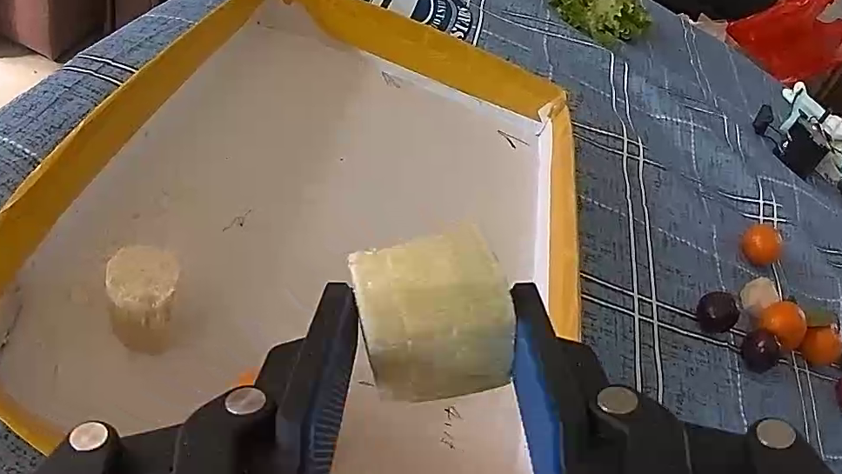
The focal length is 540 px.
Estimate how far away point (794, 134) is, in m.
0.513
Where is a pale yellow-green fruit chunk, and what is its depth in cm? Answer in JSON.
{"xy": [435, 326], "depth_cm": 10.5}
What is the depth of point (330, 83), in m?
0.339
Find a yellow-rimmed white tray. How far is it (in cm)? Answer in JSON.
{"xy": [557, 200], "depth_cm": 29.6}
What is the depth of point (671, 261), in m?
0.338
